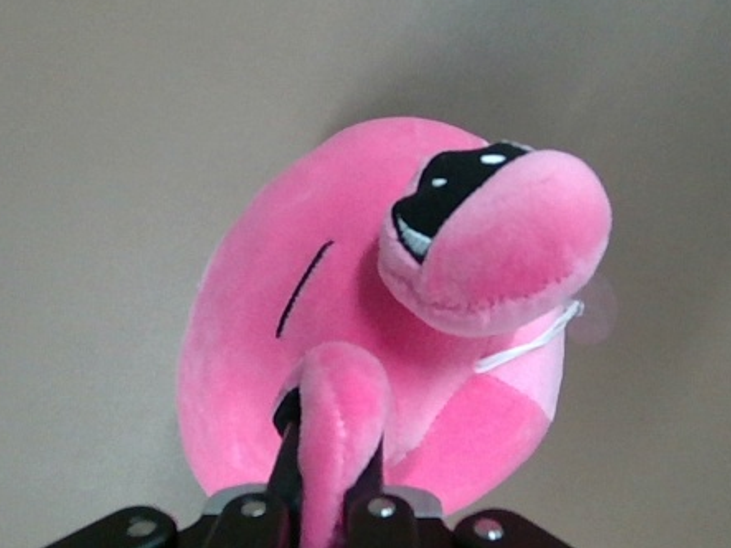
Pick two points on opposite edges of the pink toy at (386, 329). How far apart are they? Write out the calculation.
Real size ≈ 13.4 cm
Opposite edges: (262, 190), (513, 471)
Apparent size = √((513 - 262)² + (471 - 190)²) = 377 px
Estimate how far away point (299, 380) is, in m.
0.154
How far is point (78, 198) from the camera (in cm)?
40.4
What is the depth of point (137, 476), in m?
0.416
